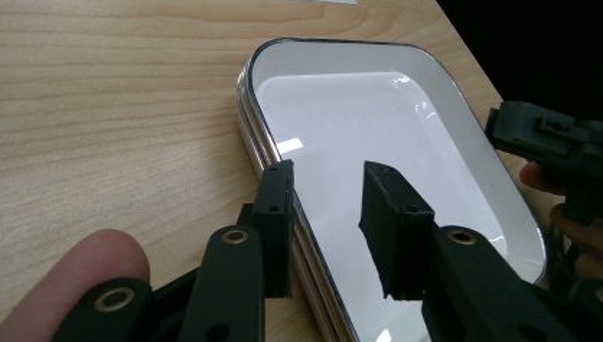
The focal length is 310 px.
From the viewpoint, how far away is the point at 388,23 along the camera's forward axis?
0.270 metres

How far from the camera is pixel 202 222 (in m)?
0.122

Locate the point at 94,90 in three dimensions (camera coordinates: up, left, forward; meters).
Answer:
(0.031, 0.081, 0.121)

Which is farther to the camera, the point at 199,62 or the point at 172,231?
the point at 199,62

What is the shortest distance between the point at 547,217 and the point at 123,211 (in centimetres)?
32.5

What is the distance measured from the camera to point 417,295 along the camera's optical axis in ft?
0.247

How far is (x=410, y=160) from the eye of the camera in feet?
0.637

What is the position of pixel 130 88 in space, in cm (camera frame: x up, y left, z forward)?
(3.4, 7.1, 12.9)

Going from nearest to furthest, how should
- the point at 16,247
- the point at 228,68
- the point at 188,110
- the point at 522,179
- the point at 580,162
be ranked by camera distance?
the point at 16,247, the point at 188,110, the point at 228,68, the point at 580,162, the point at 522,179

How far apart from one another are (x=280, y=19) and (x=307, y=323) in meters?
0.173

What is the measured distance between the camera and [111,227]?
106mm

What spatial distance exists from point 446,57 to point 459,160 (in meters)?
0.145

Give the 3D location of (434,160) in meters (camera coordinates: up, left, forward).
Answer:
(0.007, -0.087, 0.203)

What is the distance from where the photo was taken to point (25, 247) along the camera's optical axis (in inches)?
3.65

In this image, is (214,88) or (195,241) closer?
(195,241)

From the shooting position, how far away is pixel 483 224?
19.9 cm

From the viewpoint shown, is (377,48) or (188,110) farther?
(377,48)

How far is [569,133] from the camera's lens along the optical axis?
0.583ft

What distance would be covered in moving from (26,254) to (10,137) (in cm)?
3.9

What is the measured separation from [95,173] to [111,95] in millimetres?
34

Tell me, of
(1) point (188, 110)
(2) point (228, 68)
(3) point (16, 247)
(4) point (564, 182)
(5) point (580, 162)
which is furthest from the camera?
(4) point (564, 182)

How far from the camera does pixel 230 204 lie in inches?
5.15
